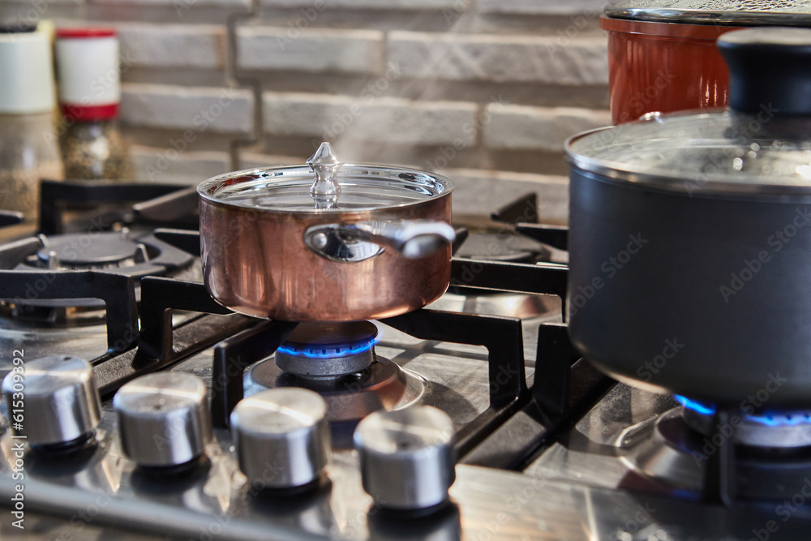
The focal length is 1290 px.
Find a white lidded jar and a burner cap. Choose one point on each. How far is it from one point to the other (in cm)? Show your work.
White lidded jar: at (91, 104), depth ~ 115.9 cm
Burner cap: at (89, 250), depth ~ 91.1 cm
Gap across the image ~ 14.7 cm
Depth gap = 115.9 - 91.1 = 24.8 cm
Distance = sqrt(gap across the image**2 + depth gap**2) = sqrt(14.7**2 + 24.8**2) = 28.8 cm
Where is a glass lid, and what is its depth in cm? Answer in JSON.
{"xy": [323, 186], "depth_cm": 71.4}
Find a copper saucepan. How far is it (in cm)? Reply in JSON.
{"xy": [326, 240], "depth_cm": 63.3}
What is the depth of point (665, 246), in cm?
57.3
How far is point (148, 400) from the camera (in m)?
0.613
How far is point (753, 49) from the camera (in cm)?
58.6
